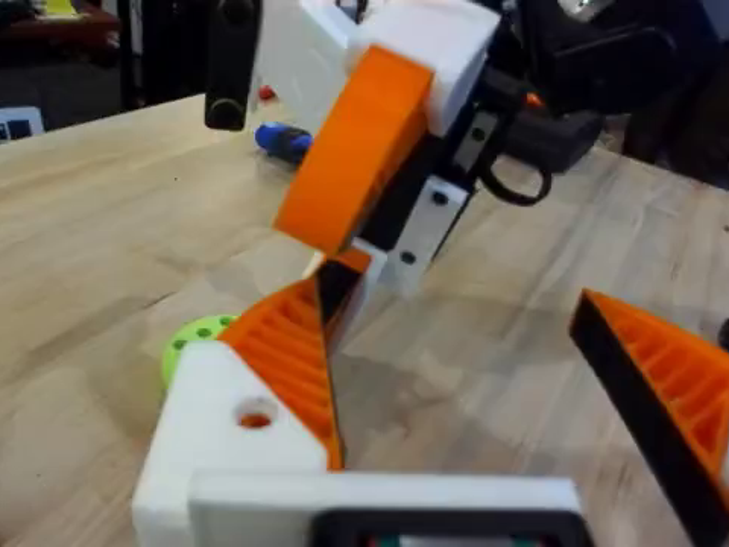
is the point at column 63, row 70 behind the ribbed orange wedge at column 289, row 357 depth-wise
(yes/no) yes
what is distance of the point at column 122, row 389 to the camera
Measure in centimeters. 34.5 cm
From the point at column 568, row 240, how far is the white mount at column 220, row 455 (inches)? 23.7 in
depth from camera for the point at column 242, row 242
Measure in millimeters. 508 mm
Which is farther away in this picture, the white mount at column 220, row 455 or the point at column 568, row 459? the point at column 568, row 459
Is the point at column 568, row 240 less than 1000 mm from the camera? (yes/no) yes
